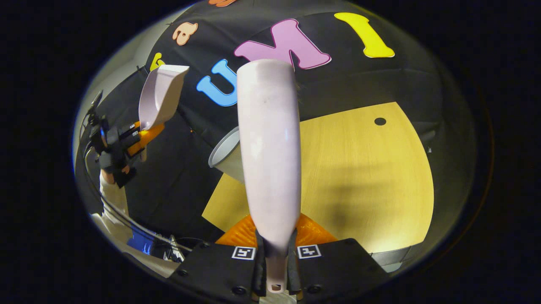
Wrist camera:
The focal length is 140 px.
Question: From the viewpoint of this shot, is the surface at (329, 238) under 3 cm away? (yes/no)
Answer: no

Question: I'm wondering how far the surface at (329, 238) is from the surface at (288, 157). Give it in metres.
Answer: Best guess: 0.074 m.

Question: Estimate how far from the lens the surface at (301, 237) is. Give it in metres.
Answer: The surface at (301, 237) sits about 0.081 m away.

